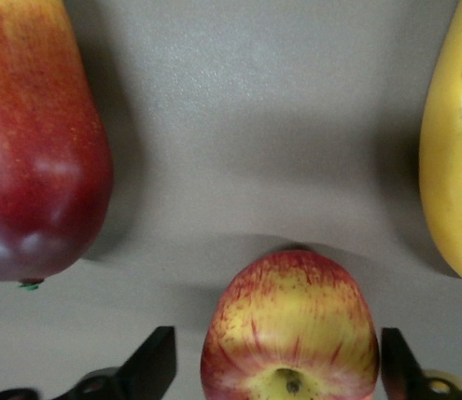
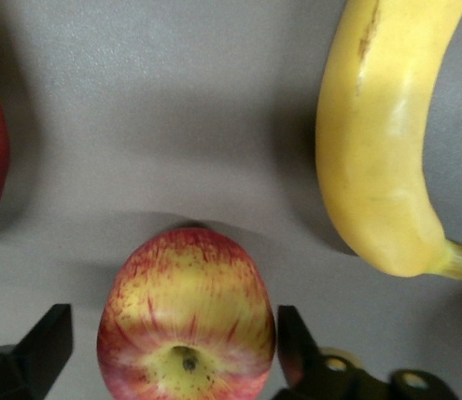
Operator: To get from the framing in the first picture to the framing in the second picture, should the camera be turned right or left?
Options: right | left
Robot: right
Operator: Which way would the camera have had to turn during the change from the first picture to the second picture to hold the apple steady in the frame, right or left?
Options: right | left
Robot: left
